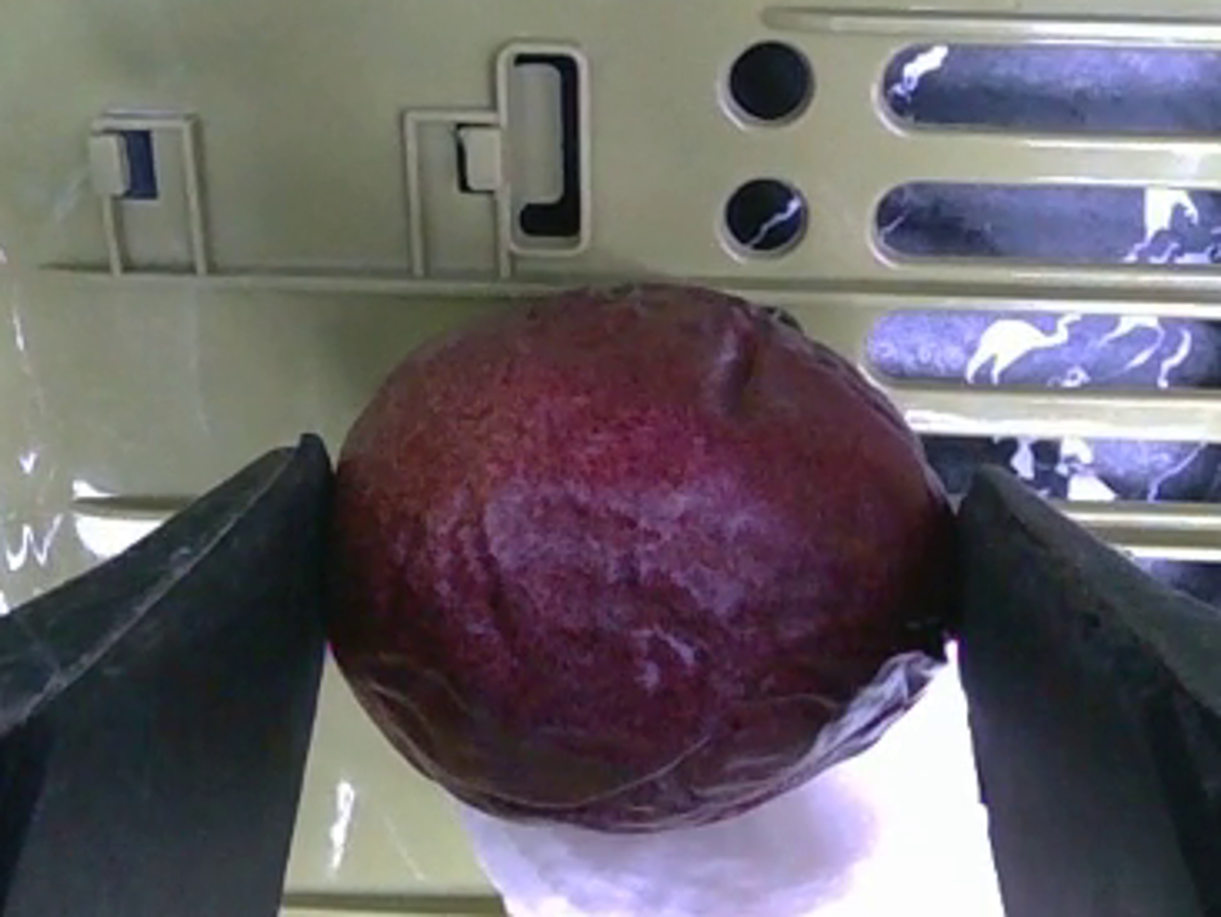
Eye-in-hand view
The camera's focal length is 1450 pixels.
Operator: Could you tell me the width of the purple fruit?
Robot: 0.056 metres.
Operator: How far does the camera sit from the purple fruit?
Robot: 0.122 metres.
